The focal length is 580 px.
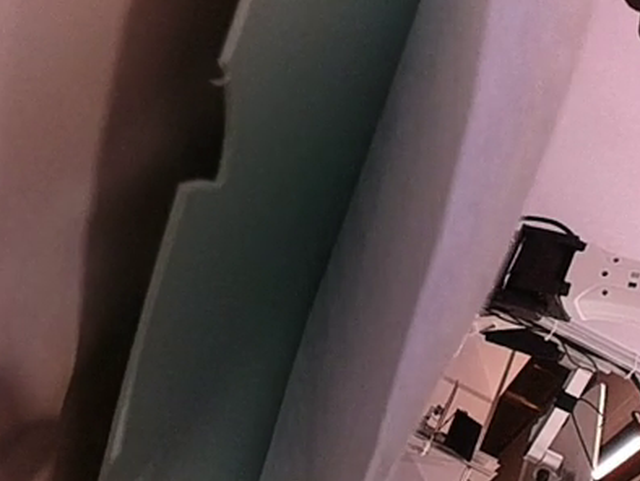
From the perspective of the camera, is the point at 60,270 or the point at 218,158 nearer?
the point at 60,270

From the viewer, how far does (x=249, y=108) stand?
0.08 metres

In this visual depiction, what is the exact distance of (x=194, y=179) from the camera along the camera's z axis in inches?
3.03

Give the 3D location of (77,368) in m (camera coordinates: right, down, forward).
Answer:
(-0.032, 0.017, 0.071)

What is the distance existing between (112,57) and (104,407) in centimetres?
5.6

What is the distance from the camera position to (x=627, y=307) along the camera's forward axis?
47.0cm

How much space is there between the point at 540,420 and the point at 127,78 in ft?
3.27

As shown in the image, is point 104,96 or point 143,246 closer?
point 104,96

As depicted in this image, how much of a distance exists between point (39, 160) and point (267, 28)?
0.116 ft

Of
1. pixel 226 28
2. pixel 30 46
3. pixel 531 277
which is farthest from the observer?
pixel 531 277

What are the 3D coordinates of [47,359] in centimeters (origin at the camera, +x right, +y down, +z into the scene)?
(-3.3, 1.4, 6.3)

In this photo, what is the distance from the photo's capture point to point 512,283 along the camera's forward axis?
0.55 m

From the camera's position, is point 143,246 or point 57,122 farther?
point 143,246

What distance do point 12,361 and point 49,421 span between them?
0.65 inches

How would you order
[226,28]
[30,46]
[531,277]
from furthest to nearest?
[531,277], [226,28], [30,46]

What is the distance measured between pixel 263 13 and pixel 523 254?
1.745 feet

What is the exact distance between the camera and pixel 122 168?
61 mm

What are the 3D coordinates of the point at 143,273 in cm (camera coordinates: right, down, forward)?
(-2.4, 0.5, 7.7)

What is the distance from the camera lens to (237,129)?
7.7 cm

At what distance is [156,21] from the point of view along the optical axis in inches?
2.15

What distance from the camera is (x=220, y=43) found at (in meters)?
0.07

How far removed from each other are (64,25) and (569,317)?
1.880 ft

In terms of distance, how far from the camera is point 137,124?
0.06 m
